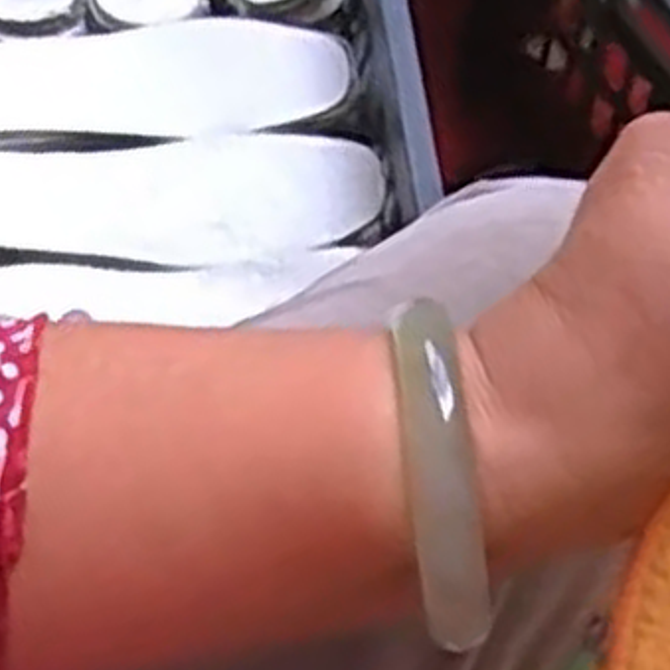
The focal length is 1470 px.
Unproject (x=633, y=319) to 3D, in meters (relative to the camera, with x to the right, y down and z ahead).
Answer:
(0.059, -0.003, 0.291)

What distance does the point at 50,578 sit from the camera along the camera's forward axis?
12.02 inches

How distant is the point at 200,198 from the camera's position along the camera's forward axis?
699mm

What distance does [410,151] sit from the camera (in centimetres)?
70.0

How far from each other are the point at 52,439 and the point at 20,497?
1.3cm

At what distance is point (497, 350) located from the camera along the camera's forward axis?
309mm

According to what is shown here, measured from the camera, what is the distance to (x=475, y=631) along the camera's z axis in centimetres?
31.9

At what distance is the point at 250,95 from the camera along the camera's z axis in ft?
2.381

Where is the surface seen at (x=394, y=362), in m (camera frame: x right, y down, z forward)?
(0.013, 0.006, 0.311)

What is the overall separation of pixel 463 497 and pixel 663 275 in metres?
0.060

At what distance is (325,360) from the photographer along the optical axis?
1.020 ft

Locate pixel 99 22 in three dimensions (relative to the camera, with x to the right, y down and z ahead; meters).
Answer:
(-0.122, -0.162, 0.757)

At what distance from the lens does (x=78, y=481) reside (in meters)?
0.303

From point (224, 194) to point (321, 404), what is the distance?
408mm

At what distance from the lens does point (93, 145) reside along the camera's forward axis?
720mm

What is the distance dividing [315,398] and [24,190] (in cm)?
43.2

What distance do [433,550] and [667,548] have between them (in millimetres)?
56
